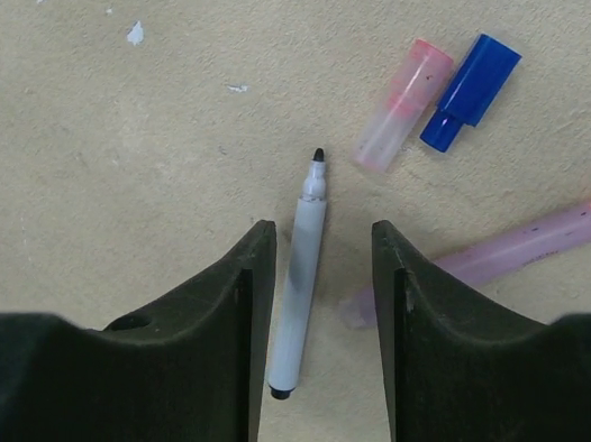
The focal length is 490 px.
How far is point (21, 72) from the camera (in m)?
0.160
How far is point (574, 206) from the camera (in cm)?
14.3
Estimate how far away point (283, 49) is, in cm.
14.7
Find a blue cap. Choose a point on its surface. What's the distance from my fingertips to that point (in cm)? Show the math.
Where the fingertips would meet: pixel (323, 231), depth: about 15.0 cm
Blue cap: pixel (492, 60), depth: about 12.9 cm
Forward = object depth - fingertip depth = 12.9 - 15.0 = -2.1 cm
Right of the fingertips: about 4.5 cm
Down from the fingertips: about -4.8 cm
Straight-line distance = sqrt(forward^2 + right^2 + down^2) = sqrt((-2.1)^2 + 4.5^2 + (-4.8)^2) = 6.9 cm
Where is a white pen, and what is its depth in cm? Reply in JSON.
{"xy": [310, 206], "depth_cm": 15.2}
